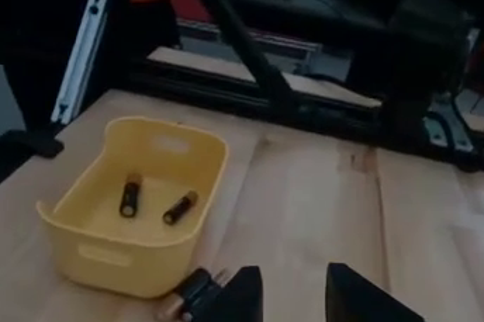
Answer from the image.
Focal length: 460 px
Which way to the yellow tray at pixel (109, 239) from the tool tip, left or right? left
How far does the TCP still need to travel forward to reach the level of the yellow tray? In millimetres, please. Number only. 150
